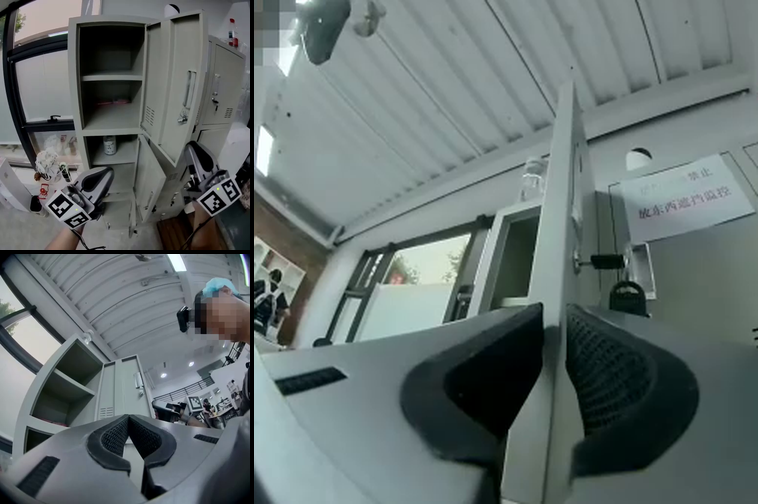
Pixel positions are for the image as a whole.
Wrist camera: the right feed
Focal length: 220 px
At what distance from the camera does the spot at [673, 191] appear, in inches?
roughly 12.6 inches
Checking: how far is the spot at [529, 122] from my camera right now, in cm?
roughly 139.2 centimeters
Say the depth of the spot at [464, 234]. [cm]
roughly 217.1 centimeters
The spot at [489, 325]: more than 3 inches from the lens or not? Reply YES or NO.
YES
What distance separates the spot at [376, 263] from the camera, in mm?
roughly 3221 millimeters
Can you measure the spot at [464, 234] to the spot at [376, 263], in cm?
roughly 185.0 centimeters
